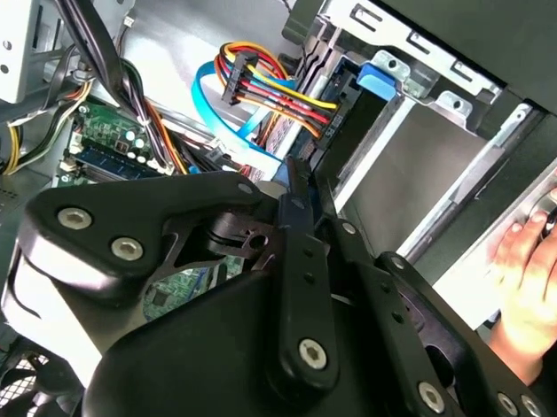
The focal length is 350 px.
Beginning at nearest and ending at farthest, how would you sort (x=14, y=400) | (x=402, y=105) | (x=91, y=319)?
(x=91, y=319), (x=402, y=105), (x=14, y=400)

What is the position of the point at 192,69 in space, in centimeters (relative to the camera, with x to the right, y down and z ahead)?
(-7.4, -11.9, 29.8)

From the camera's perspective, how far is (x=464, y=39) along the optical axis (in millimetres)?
130

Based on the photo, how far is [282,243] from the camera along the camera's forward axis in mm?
93

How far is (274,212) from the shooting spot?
11.8cm

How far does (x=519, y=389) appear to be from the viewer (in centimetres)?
8.4

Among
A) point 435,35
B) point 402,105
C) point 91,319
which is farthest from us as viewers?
point 402,105

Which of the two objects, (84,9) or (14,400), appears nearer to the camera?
(84,9)

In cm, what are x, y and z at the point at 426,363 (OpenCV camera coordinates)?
(3.1, 3.3, 7.4)

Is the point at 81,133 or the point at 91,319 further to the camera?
the point at 81,133

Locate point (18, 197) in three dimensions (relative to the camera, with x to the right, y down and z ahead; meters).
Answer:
(-0.224, -0.009, 0.298)

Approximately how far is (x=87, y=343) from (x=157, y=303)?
0.371 meters

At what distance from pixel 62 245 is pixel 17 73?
123 mm

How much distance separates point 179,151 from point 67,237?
0.686 ft

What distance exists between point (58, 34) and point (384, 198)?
28.1cm

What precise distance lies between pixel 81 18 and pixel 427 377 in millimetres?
200

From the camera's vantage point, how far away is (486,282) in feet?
1.388

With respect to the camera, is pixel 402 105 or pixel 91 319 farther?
pixel 402 105

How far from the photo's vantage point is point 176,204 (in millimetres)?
88

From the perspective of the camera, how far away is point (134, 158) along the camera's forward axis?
1.018 feet

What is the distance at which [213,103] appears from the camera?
1.020 feet

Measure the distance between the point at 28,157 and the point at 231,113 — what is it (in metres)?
0.182

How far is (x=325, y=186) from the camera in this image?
150 mm
